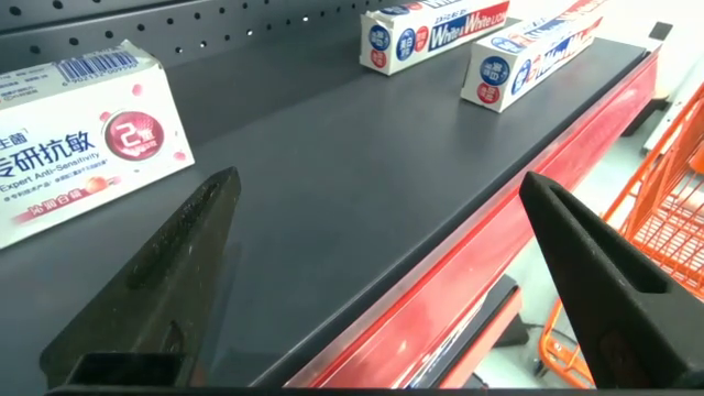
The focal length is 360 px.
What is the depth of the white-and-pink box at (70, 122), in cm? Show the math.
Physical size: about 8.1 cm
Endpoints: (51, 63), (98, 206)
Size in the image = sqrt((98 - 51)^2 + (206 - 63)^2) = 151 px
Distance = focal length * physical size / size in the image = 360 * 8.1 / 151 = 19.3 cm
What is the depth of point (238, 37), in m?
0.389
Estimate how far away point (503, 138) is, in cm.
25.6
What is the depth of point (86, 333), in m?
0.067
